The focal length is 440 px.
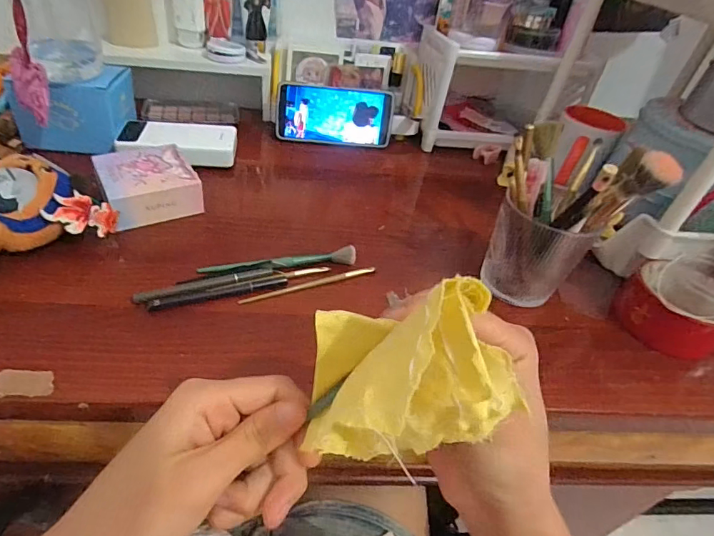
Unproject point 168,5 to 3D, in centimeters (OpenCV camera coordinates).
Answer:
(-27.8, -38.5, 62.8)

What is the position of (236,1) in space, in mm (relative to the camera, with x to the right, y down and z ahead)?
(-178, -393, 638)

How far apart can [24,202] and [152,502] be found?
32.5cm

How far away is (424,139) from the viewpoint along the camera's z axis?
2.229 ft

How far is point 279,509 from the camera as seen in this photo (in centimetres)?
19.3

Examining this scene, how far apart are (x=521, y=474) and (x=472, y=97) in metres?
0.743

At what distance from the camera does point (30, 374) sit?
1.004 ft

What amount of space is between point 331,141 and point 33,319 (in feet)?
1.478

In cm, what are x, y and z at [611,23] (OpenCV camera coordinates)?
(41.9, -40.5, 77.3)

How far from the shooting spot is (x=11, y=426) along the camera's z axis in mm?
354

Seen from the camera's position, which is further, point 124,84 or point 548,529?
point 124,84

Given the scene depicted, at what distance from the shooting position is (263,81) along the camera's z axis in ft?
2.120

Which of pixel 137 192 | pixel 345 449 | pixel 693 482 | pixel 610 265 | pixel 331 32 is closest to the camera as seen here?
pixel 345 449

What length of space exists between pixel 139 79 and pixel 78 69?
0.475 feet

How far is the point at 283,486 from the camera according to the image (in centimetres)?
19.8

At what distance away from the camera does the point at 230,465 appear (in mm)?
188

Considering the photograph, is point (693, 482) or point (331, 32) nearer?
point (693, 482)

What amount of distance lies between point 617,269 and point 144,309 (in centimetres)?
49.0

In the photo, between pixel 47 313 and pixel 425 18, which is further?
pixel 425 18

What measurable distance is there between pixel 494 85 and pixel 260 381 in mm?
750

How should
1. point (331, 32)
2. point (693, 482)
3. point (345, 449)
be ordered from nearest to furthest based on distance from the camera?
point (345, 449) < point (693, 482) < point (331, 32)

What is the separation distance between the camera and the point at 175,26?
64.1cm

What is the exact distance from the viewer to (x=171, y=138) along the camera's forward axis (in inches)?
20.66
